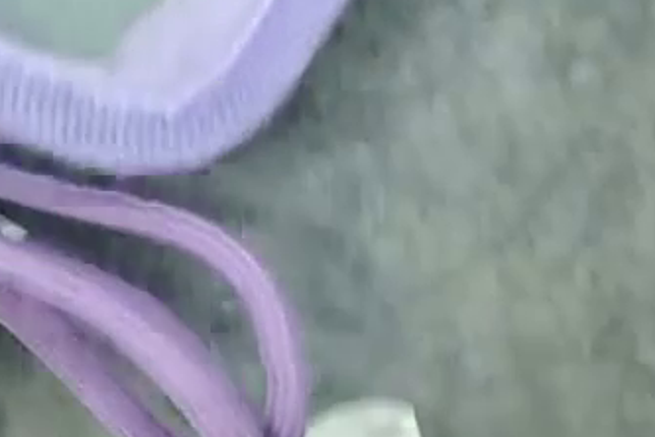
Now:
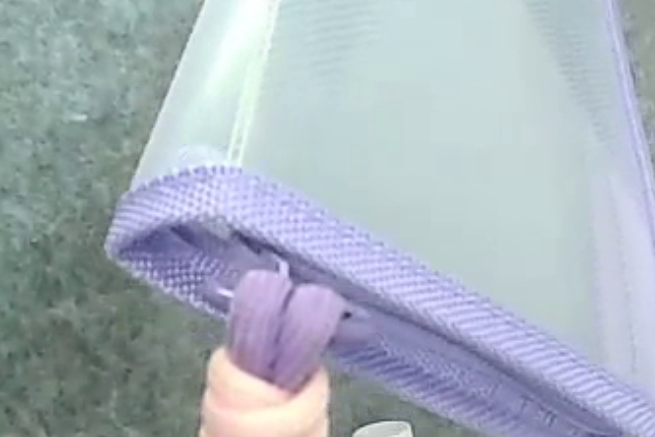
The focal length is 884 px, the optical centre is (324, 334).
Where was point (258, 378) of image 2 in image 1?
moved
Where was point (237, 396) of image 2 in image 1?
moved
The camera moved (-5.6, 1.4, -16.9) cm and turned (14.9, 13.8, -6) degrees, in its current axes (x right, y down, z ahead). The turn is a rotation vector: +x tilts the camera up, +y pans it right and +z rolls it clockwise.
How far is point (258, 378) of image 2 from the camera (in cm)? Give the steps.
Match in image 1: it moved, so can't triangulate
Depth by eye: about 11.0 cm
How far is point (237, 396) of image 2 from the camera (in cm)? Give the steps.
Match in image 1: it moved, so can't triangulate
Depth by eye: about 11.1 cm
